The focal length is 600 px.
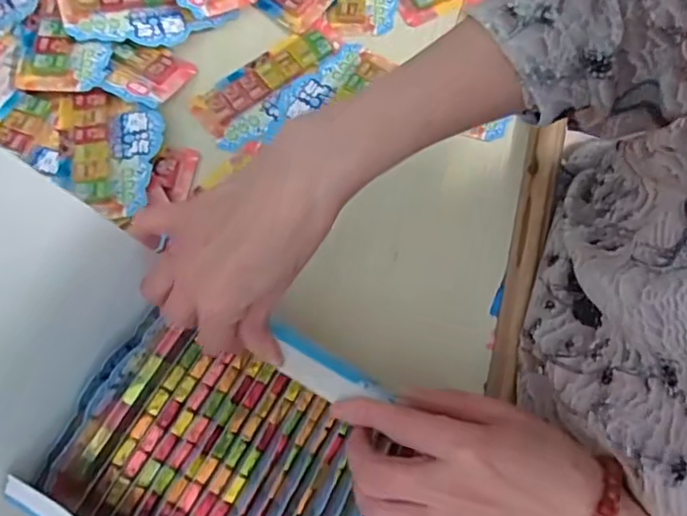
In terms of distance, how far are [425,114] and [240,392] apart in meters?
0.221

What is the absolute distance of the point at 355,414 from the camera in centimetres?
34.6

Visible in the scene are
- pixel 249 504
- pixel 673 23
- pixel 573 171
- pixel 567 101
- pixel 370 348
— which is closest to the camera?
pixel 673 23

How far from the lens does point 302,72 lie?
1.670ft

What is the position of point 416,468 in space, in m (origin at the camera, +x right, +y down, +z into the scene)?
(0.037, 0.102, 0.308)

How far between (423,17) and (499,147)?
15.0cm

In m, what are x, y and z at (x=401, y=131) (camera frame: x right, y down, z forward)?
(0.031, -0.067, 0.306)

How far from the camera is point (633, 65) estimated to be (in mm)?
316

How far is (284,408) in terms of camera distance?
40.4 cm

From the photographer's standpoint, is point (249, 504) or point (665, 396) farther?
point (249, 504)

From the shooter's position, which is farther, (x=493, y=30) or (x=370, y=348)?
(x=370, y=348)

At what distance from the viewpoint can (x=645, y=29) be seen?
0.972 feet

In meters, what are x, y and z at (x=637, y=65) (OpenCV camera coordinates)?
(0.167, -0.109, 0.316)

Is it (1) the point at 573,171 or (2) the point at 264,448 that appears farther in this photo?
(1) the point at 573,171

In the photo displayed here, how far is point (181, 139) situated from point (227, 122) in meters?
0.041

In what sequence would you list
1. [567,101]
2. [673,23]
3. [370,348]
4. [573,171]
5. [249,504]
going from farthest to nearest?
[573,171] → [370,348] → [249,504] → [567,101] → [673,23]

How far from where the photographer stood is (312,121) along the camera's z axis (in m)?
0.303

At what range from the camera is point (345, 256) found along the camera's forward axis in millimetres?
449

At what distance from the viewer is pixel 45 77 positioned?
0.481 meters

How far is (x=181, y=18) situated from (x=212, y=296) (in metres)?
0.315

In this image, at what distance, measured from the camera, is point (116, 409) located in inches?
16.18

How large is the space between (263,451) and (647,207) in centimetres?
29.3
